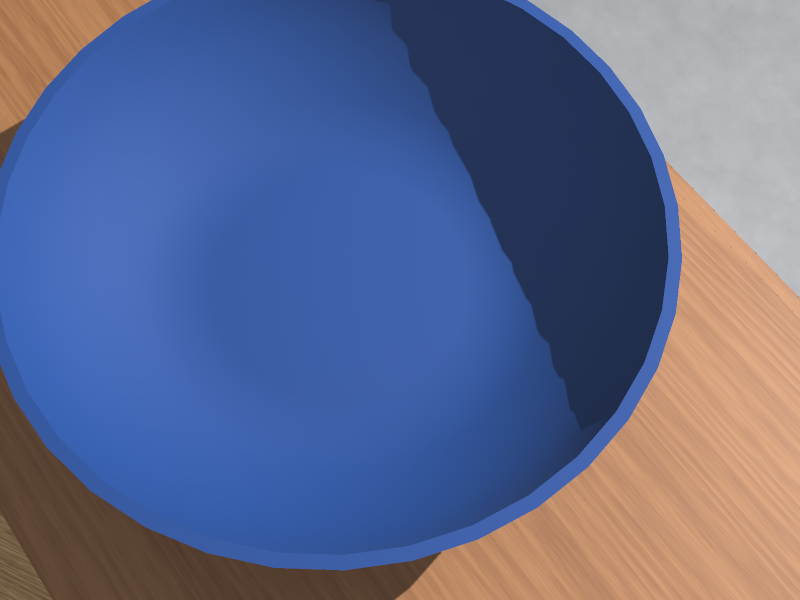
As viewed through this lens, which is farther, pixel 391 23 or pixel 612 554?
pixel 391 23

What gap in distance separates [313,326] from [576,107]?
0.277 feet

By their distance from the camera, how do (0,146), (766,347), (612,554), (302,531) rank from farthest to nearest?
(0,146) → (766,347) → (612,554) → (302,531)

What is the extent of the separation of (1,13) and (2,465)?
13.5 centimetres

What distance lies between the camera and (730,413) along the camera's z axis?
26.7cm

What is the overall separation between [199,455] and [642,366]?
100 millimetres

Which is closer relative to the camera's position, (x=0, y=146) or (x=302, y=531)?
(x=302, y=531)

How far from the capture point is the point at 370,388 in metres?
0.264

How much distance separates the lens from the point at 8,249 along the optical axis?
24.8 centimetres

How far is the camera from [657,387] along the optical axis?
269 millimetres

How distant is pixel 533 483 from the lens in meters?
0.227

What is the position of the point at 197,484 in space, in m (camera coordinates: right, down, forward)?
(-0.044, 0.040, 0.240)

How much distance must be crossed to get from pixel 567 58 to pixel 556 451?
98mm

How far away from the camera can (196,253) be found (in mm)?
280

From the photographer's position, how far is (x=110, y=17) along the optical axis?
0.316 m

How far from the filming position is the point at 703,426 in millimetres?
265

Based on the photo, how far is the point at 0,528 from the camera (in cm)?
84.9

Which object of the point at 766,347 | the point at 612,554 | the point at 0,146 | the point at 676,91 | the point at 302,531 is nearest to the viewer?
the point at 302,531

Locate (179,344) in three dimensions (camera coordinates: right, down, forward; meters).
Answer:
(-0.054, 0.011, 0.269)

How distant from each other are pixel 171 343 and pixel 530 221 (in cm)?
9.4

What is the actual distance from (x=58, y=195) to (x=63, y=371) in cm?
4.5

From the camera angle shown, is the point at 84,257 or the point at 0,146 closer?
the point at 84,257

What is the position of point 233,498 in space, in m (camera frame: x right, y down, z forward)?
(-0.036, 0.043, 0.239)
